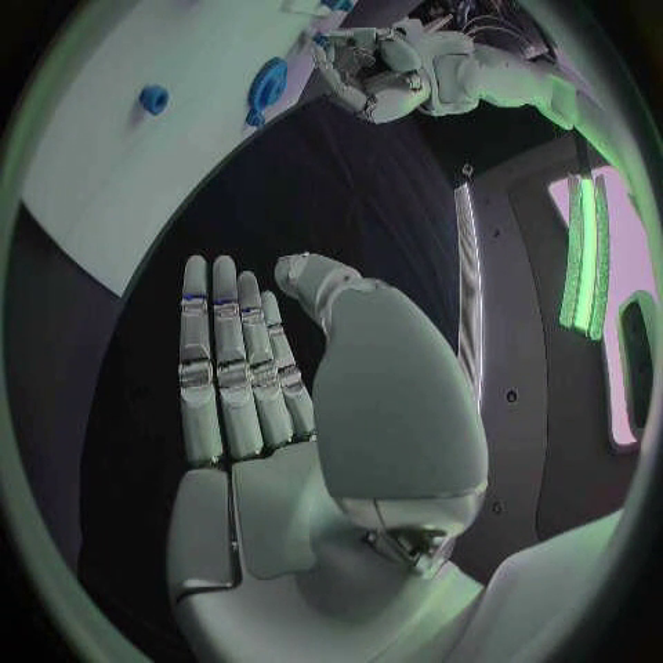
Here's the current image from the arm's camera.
What depth would a depth sensor at the camera report for the point at (405, 279)? (in millimeters) A rough figure will do. I'd estimate 1009 millimetres.
Am I right that the point at (448, 239) is closer to the camera than the point at (438, 265), or not? (yes/no) no
Quick one: depth of the point at (441, 297)? (in millimeters) A rough figure will do. Roughly 1348 millimetres.
What is the distance between the camera and the point at (427, 275)? (in millimeters) A rough figure will do. 1200 millimetres.
